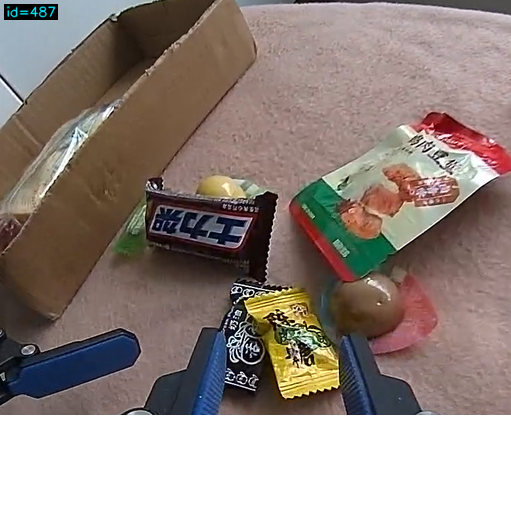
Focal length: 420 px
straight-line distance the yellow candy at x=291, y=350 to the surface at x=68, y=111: 0.32 metres
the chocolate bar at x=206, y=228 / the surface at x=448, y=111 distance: 0.14 metres
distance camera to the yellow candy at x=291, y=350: 0.15 metres
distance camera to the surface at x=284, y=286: 0.18 metres
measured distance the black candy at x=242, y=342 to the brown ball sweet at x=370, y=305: 0.05 metres
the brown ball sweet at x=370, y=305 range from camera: 0.15 metres
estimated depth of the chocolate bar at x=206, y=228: 0.19 metres
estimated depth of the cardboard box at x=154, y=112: 0.25 metres
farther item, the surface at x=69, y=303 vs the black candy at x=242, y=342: the surface at x=69, y=303
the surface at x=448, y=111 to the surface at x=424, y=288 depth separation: 0.05 metres
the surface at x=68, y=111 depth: 0.36 metres
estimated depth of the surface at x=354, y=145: 0.22 metres
